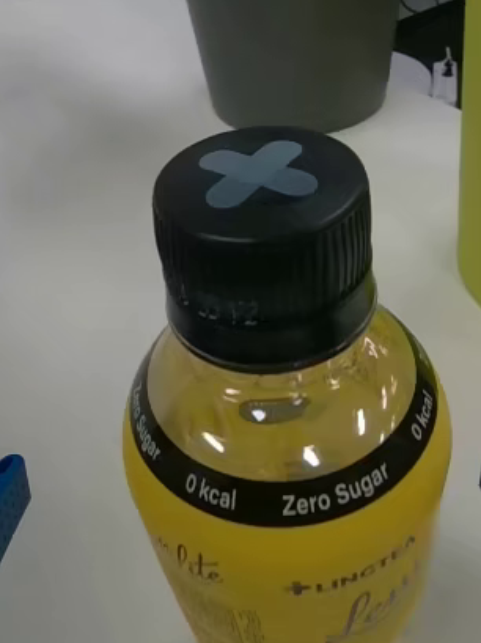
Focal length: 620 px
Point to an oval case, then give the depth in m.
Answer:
I don't see any oval case in this image.
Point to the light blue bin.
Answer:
I'd need a view that shows the light blue bin, and this one doesn't.
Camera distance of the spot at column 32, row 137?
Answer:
I'd estimate 0.550 m.
